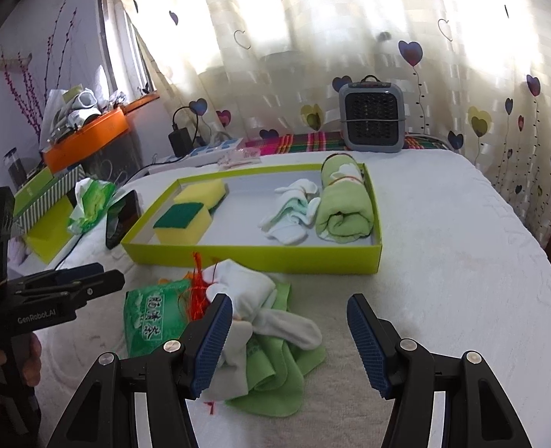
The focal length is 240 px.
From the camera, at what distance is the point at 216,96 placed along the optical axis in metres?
0.524

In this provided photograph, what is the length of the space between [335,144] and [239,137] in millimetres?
255

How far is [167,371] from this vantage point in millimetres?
60

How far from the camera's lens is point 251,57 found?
427 millimetres

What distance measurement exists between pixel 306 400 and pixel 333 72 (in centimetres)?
54.7

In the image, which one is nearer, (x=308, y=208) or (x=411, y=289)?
(x=411, y=289)

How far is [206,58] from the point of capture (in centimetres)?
45.8

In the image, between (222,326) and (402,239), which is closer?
(222,326)

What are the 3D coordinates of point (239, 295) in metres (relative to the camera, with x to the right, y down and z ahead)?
(-0.024, 0.046, 0.149)

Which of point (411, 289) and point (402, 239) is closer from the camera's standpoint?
point (411, 289)

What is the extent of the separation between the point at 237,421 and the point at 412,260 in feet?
0.625

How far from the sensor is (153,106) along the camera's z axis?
56.9cm

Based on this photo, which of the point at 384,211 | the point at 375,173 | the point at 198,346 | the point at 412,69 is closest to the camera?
the point at 198,346

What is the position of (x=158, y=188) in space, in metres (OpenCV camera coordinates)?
(-0.234, -0.072, 0.432)

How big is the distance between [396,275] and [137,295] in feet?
0.765

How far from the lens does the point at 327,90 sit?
46.0 centimetres

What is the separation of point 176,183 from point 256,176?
0.432 feet

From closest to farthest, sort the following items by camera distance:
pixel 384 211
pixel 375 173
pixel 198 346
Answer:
pixel 198 346, pixel 384 211, pixel 375 173

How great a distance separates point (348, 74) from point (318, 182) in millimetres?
313

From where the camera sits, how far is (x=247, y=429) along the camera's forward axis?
0.348 ft

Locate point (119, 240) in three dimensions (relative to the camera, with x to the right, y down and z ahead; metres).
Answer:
(-0.240, 0.021, 0.308)

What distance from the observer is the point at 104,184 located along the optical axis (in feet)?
1.412

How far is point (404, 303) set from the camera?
156 mm
